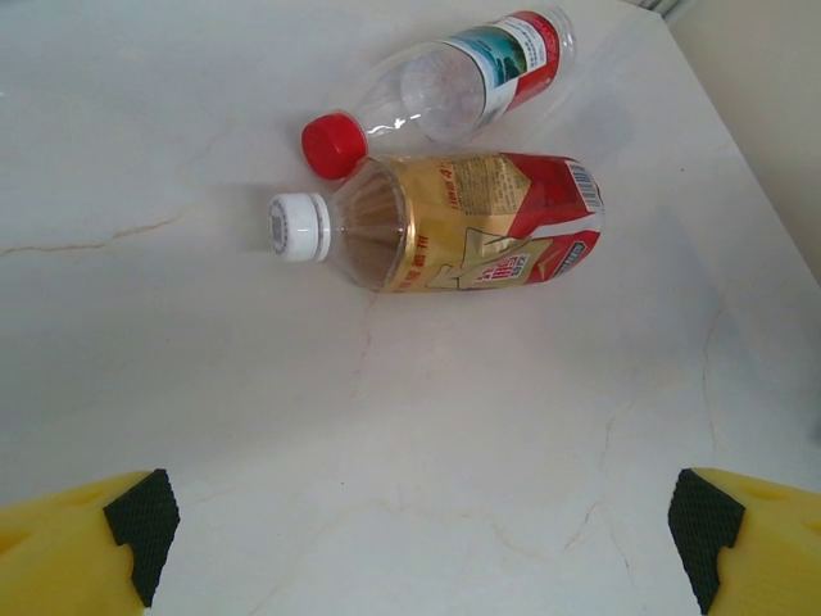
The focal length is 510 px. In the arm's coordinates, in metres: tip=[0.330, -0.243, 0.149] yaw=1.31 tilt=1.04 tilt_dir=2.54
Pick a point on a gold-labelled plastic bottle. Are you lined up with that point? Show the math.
Gold-labelled plastic bottle: at (462, 225)
Going straight down, the gripper lands at: (256, 540)
Error right in the picture ~ 0.064 m
Error up in the picture ~ 0.133 m
Picture right, in the arm's axes = (cos(yaw), sin(yaw)) = (cos(1.31), sin(1.31)) = (0.258, 0.966)
Picture up, in the arm's axes = (-sin(yaw), cos(yaw)) = (-0.966, 0.258)
Move = error right * picture right + error up * picture up = 0.064 * (0.258, 0.966) + 0.133 * (-0.966, 0.258) = (-0.112, 0.096) m
Target = tip + move = (0.330, -0.243) + (-0.112, 0.096) = (0.218, -0.147) m
Distance to move = sqrt((-0.112)**2 + 0.096**2) = 0.148 m
Lined up (within 0.02 m)? 0.148 >= 0.02, so no
